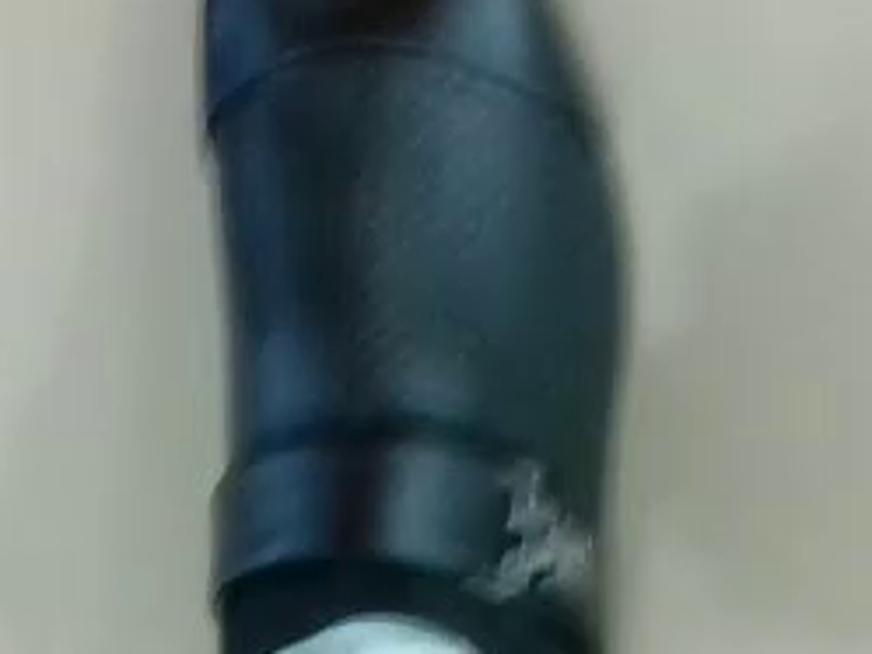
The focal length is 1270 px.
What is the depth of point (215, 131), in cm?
26.3
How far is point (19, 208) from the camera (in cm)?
31.4
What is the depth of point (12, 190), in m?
0.31
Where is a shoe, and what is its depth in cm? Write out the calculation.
Location: (414, 190)
Opposite edges: (233, 430), (611, 421)
Apparent span = √((611 − 233)² + (430 − 421)²) = 378 px
Real span ≈ 7.8 cm
Distance from the camera = focal length × real span ÷ apparent span = 1270 × 7.8 ÷ 378 = 26.2 cm
